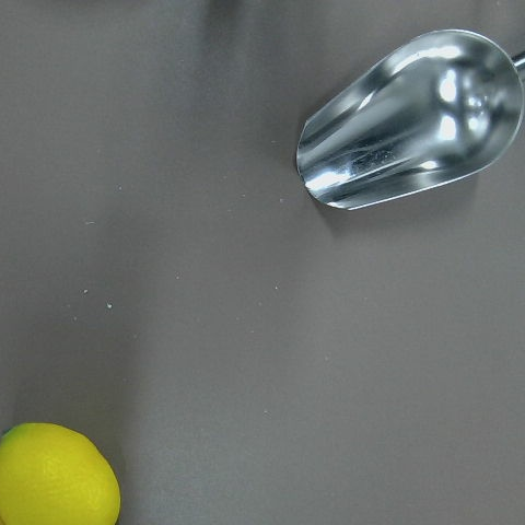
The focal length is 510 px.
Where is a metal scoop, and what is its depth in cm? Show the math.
Pixel: (434, 112)
Edge pixels: (403, 46), (463, 176)
Size in the image = √((463 − 403)² + (176 − 46)²) = 143 px
Physical size ≈ 9.5 cm
Depth = focal length × physical size ÷ size in the image = 510 × 9.5 ÷ 143 = 33.9 cm
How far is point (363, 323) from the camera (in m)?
0.357
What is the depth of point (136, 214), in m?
0.354
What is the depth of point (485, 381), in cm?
35.9
